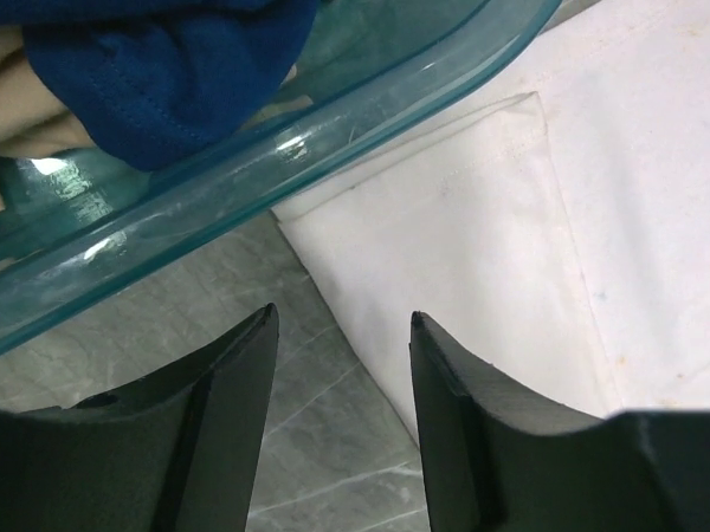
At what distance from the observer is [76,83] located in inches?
4.22

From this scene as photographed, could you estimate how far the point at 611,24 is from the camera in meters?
0.204

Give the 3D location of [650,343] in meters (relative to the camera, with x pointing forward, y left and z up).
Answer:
(0.249, -0.162, -0.042)

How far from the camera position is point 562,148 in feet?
0.690

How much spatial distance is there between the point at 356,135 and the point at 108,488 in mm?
91

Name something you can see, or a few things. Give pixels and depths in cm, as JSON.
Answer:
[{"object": "dark blue t-shirt", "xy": [162, 62], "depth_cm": 11.0}]

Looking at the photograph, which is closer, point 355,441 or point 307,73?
point 307,73

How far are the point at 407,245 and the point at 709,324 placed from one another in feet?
0.638

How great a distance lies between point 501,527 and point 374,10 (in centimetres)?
17.6

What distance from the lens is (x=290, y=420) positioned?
0.668ft

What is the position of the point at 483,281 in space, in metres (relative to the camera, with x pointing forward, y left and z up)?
(0.213, -0.059, -0.007)

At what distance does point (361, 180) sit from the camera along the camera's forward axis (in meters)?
0.189

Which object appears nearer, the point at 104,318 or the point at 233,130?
the point at 233,130

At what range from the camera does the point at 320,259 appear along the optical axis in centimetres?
19.1

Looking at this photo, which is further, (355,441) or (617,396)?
(617,396)

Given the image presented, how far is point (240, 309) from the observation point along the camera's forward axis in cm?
18.8

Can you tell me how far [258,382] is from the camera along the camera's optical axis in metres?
0.123

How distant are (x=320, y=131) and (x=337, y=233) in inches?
3.14
